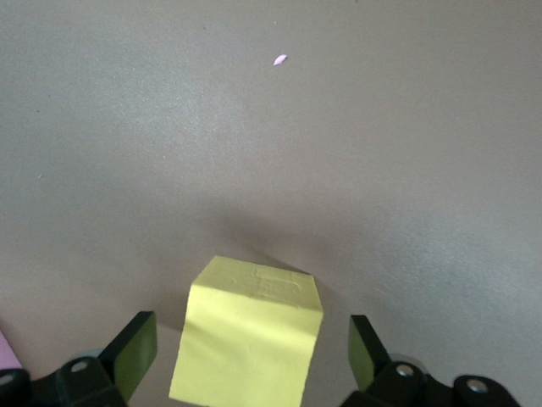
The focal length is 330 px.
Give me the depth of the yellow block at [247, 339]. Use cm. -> ~16 centimeters
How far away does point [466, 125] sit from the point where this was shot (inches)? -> ~8 inches
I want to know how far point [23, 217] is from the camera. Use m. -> ~0.21 meters
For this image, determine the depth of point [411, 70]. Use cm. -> ~20 centimeters
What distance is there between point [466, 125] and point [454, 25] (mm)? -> ~60 millimeters
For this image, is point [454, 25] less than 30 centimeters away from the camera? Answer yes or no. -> Yes
